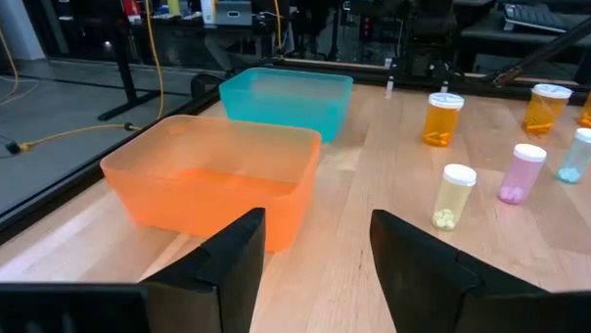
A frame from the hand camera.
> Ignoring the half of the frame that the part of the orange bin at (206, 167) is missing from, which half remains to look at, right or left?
left
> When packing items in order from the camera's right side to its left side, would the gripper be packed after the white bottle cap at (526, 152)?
yes
